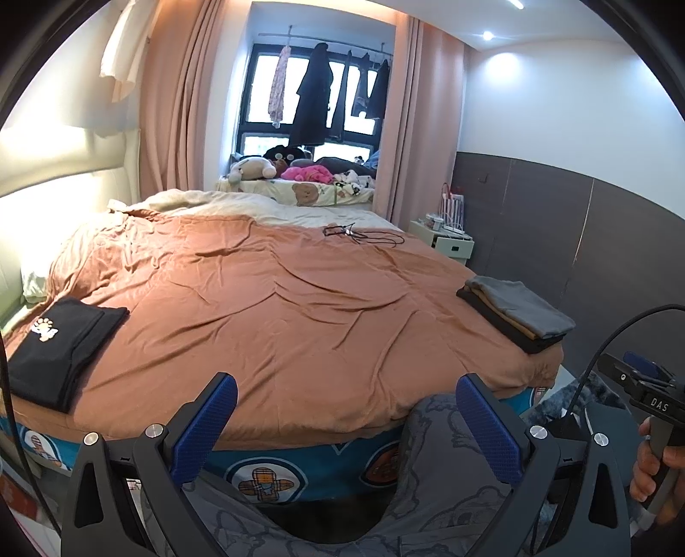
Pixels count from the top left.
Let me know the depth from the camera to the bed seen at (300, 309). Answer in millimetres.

608 millimetres from the camera.

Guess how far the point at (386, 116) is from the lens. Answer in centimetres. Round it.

164 centimetres.

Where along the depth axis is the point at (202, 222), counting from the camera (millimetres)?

It's about 1064 millimetres away.

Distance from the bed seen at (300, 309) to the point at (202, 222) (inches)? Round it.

I get 32 inches.

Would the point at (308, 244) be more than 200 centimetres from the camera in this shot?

no

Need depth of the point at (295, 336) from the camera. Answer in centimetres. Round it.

Approximately 51 centimetres.

